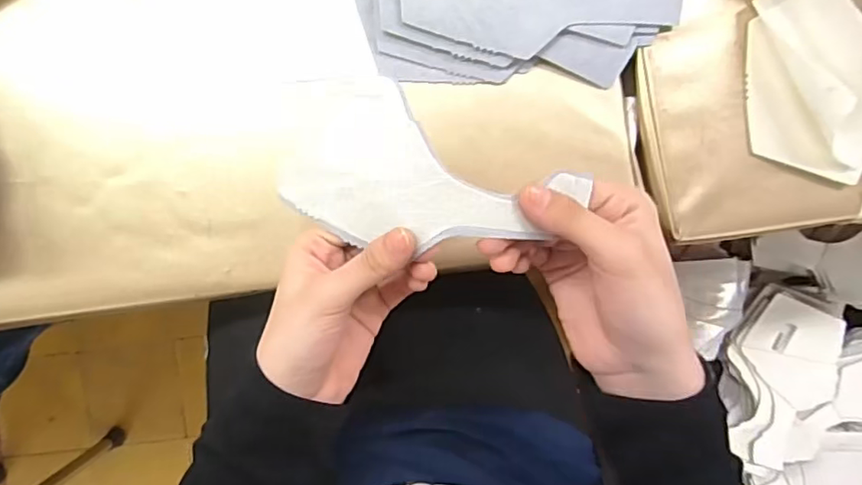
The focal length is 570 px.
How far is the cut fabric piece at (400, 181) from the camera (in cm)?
29.6
